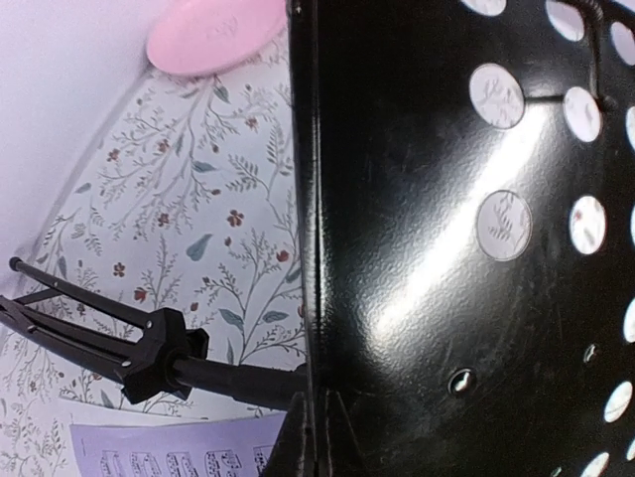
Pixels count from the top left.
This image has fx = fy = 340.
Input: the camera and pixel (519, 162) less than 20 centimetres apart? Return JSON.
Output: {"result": true}
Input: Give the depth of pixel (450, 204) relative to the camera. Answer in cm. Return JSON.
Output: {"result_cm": 10.4}
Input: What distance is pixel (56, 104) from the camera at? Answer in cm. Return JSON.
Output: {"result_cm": 31.1}
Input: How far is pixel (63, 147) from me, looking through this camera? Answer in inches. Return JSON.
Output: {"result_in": 13.8}
